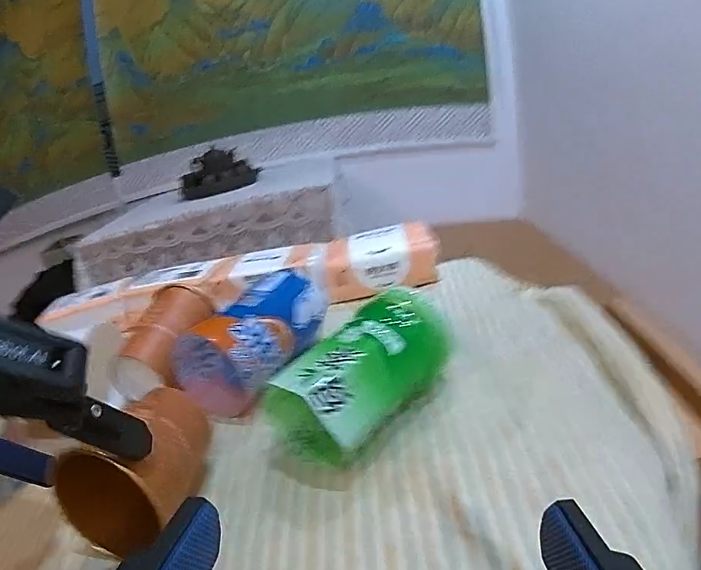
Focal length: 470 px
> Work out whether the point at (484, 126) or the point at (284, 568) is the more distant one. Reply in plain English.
The point at (484, 126), I'd say.
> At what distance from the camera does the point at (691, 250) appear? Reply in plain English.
Approximately 0.785 metres.
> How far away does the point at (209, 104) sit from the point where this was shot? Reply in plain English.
That's 1.687 metres.
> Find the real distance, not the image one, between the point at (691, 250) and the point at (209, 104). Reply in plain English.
My estimate is 1.641 metres.
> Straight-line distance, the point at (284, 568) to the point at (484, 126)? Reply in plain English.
Around 1.821 metres, point to point.
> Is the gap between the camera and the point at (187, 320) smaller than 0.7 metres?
yep
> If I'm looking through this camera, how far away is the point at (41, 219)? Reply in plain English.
It's roughly 1.764 metres from the lens.
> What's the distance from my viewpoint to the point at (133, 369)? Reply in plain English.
I'd say 0.324 metres.
